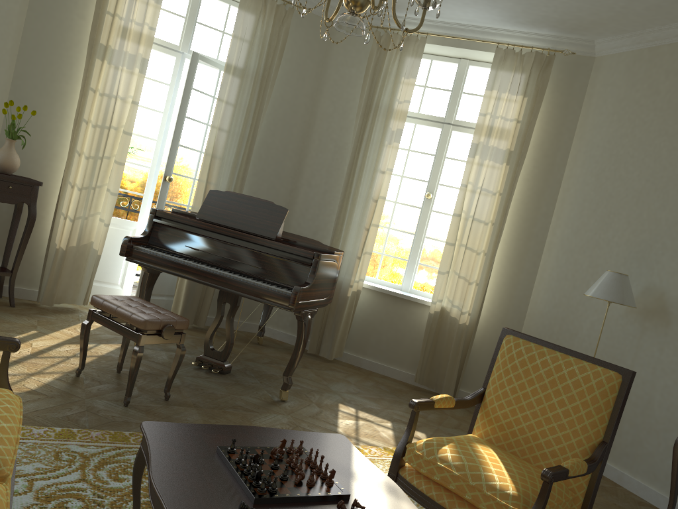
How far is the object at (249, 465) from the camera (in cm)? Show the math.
Edges: (253, 456), (244, 475)
True size ~ 6.8 cm
Size in the image = sqrt((253 - 244)**2 + (475 - 456)**2) = 21 px
Focal length ~ 590 px
Distance from the camera = focal length * true size / size in the image = 590 * 6.8 / 21 = 191.0 cm
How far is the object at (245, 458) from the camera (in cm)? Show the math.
Edges: (248, 449), (241, 467)
True size ~ 6.8 cm
Size in the image = sqrt((248 - 241)**2 + (467 - 449)**2) = 19 px
Distance from the camera = focal length * true size / size in the image = 590 * 6.8 / 19 = 211.2 cm
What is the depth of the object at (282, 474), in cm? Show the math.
Edges: (217, 447), (348, 502)
True size ~ 49.8 cm
Size in the image = sqrt((348 - 217)**2 + (502 - 447)**2) = 142 px
Distance from the camera = focal length * true size / size in the image = 590 * 49.8 / 142 = 206.9 cm
